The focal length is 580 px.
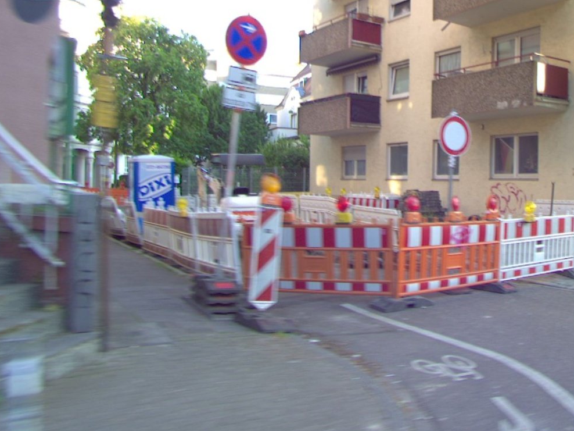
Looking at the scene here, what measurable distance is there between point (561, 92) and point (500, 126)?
246 centimetres

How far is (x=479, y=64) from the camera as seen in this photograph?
645 inches

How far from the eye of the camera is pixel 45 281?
505 centimetres

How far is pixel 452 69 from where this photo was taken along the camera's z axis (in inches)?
623

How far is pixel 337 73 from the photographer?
23.3 m

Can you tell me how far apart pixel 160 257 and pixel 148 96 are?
39.4 meters

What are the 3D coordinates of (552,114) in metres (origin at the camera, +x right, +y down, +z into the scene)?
(6.95, -2.53, 14.14)

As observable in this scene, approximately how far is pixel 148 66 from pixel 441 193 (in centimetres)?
3821

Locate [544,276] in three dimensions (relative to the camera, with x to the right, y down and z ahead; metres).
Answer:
(4.41, 1.02, 9.42)

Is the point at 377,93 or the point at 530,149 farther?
the point at 377,93

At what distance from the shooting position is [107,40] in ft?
16.2

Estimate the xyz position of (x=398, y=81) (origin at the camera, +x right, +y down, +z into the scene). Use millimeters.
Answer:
(4008, -4639, 20193)

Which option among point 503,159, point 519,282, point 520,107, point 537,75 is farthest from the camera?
point 503,159

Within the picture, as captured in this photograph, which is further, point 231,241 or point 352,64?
point 352,64

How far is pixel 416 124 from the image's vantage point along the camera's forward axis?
19.1 meters

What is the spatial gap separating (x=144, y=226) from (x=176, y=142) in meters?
33.6

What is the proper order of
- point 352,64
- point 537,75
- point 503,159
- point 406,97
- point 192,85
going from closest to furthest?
point 537,75
point 503,159
point 406,97
point 352,64
point 192,85

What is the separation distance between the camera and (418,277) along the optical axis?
9.23 m

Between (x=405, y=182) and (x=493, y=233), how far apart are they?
1152 cm

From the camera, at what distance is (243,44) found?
6.99 metres

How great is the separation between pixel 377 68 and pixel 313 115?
3.04m

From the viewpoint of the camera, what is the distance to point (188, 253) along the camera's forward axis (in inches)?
417

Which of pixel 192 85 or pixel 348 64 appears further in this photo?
pixel 192 85
